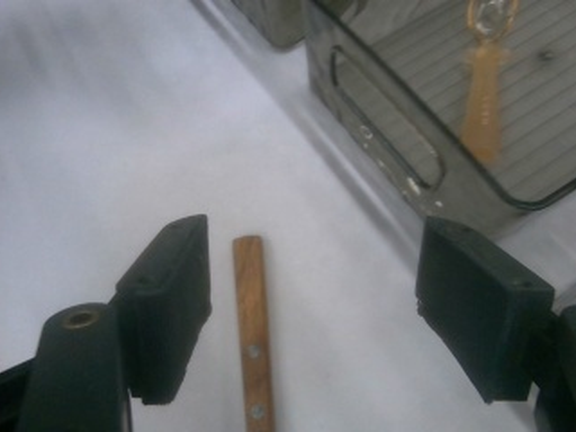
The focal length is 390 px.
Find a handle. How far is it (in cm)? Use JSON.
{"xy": [481, 130], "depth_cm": 22.2}
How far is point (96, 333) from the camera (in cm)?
6.3
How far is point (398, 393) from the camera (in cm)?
18.6
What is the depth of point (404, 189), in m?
0.212
